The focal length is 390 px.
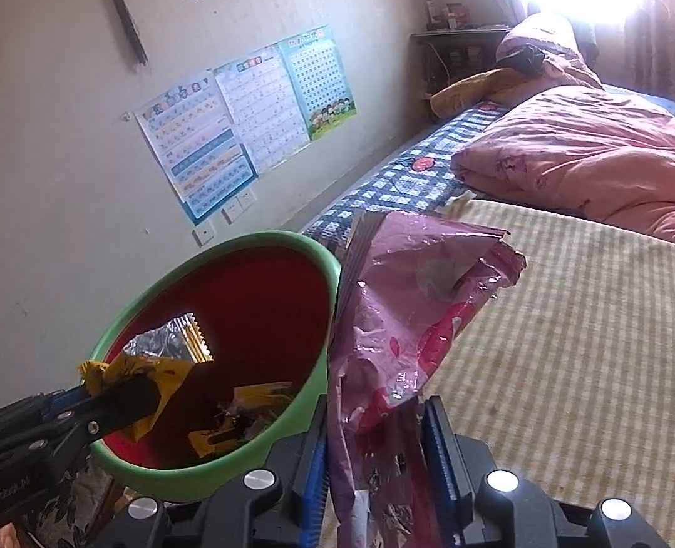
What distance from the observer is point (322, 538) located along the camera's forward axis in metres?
0.185

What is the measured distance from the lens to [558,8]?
1.805 m

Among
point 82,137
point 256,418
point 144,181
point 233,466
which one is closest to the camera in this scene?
point 233,466

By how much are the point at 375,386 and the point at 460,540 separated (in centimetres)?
4.9

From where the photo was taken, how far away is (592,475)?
162mm

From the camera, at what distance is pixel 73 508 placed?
2.069 ft

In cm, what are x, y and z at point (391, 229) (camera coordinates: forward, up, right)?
(12.9, 1.5, 1.8)

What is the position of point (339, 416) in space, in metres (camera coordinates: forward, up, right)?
(0.096, -0.037, 0.000)

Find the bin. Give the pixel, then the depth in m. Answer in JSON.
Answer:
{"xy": [245, 306], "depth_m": 0.384}

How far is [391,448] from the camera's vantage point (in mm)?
96

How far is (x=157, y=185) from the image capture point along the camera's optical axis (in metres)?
1.438

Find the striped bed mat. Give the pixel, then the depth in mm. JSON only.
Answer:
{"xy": [627, 368], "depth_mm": 202}

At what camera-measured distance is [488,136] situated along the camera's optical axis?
0.947m

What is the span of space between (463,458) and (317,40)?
7.150 ft

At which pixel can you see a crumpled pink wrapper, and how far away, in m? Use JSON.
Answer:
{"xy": [407, 331], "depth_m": 0.113}

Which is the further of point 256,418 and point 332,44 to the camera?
point 332,44

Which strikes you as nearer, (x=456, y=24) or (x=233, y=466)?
(x=233, y=466)

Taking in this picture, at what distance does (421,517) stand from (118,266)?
62.87 inches

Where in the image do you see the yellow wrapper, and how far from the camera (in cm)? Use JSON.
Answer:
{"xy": [151, 368], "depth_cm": 14.9}

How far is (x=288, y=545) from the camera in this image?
0.059 m

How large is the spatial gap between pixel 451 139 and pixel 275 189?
3.077 feet
